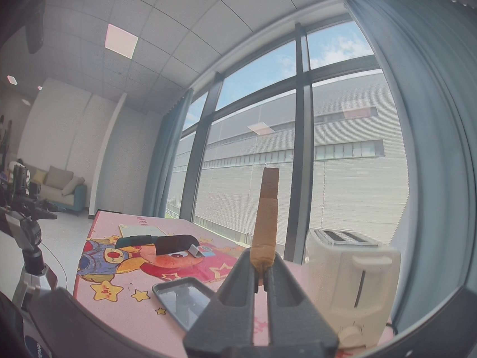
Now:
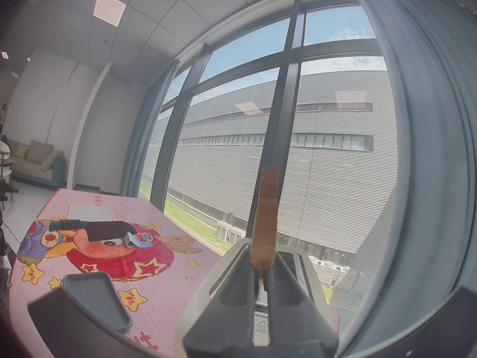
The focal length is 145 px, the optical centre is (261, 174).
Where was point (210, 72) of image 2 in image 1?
[225, 98]
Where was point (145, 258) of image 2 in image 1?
[216, 264]
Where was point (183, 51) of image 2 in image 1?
[196, 80]
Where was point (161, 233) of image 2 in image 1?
[216, 245]
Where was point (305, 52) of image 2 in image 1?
[314, 74]
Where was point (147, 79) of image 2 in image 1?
[163, 108]
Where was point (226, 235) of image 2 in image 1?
hidden
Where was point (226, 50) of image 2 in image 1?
[238, 77]
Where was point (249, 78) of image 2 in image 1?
[267, 103]
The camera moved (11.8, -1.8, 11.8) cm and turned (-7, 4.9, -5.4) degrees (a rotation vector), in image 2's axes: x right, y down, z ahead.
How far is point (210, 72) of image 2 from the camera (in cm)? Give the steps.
Same point in image 1: (225, 98)
Lens distortion: too large to triangulate
Depth by eye ~ 156.6 cm
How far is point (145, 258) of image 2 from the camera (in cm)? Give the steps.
Same point in image 1: (216, 264)
Lens distortion: too large to triangulate
Depth by eye ~ 29.5 cm
